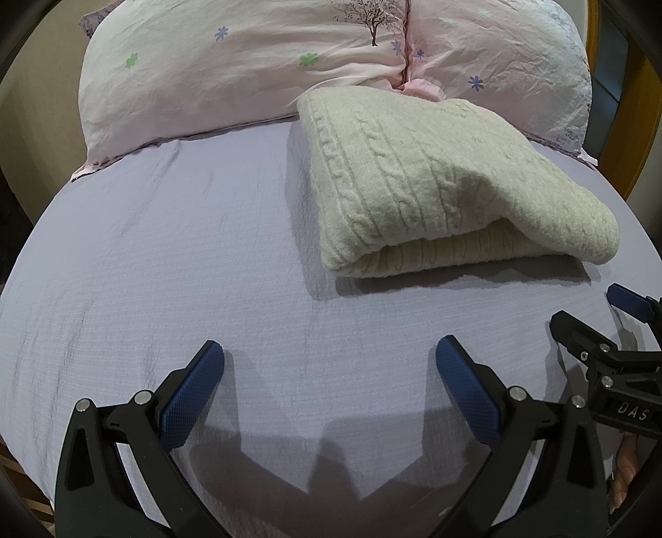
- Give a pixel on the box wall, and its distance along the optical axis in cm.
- I don't see the box wall anywhere in the frame.
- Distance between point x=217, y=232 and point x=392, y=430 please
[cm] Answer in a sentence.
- It's about 15.9 cm.
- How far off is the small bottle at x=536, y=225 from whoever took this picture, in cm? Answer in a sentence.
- I don't see the small bottle anywhere in the frame.
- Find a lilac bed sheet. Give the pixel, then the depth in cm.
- x=166, y=257, 15.3 cm
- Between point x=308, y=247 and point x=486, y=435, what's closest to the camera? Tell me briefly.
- Closer: point x=486, y=435
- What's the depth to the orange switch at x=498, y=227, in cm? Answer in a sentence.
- I don't see the orange switch anywhere in the frame.
